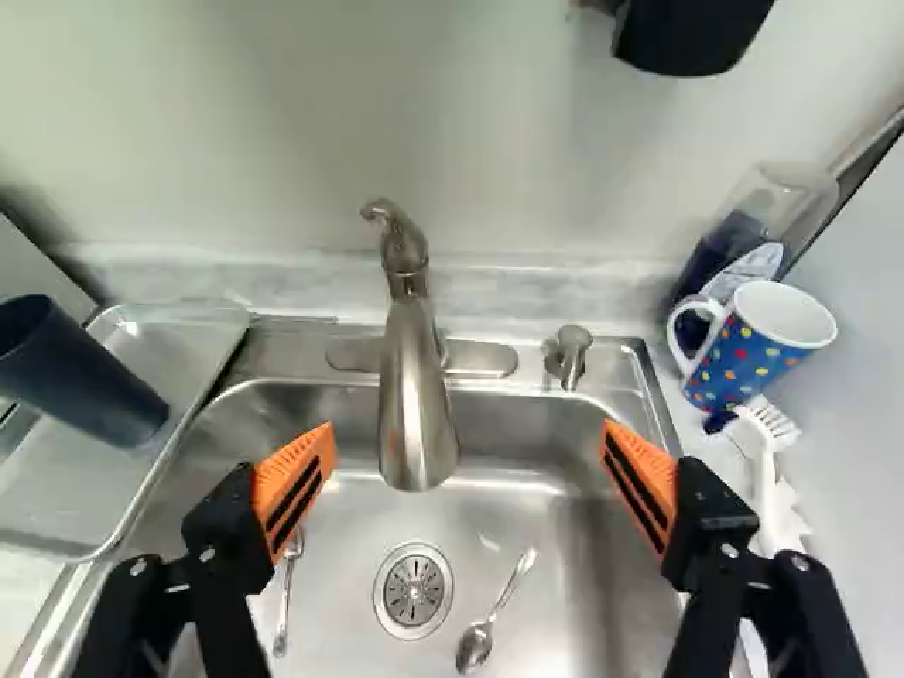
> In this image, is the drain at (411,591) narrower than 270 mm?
yes
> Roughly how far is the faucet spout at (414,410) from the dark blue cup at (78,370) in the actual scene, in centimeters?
34.7
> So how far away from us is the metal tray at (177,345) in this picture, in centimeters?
47.8
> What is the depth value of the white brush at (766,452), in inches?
13.7
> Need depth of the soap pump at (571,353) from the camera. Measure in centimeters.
41.8
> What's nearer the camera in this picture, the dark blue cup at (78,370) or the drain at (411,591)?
dark blue cup
